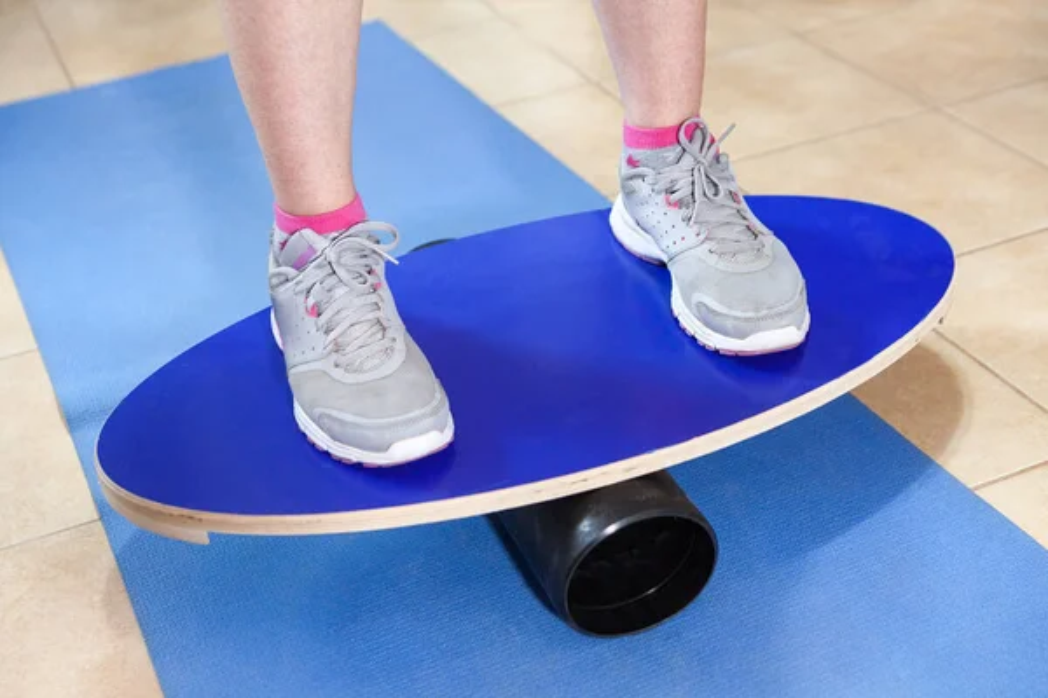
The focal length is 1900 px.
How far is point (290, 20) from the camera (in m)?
1.43
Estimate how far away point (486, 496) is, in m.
1.41
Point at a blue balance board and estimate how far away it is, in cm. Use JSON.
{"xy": [523, 379], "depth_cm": 153.7}
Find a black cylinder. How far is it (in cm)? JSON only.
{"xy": [617, 554], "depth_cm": 151.0}
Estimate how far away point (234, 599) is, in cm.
154.6
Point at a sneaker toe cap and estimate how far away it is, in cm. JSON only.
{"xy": [746, 295], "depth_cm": 153.2}
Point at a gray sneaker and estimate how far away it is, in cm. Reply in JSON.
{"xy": [353, 349], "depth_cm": 148.9}
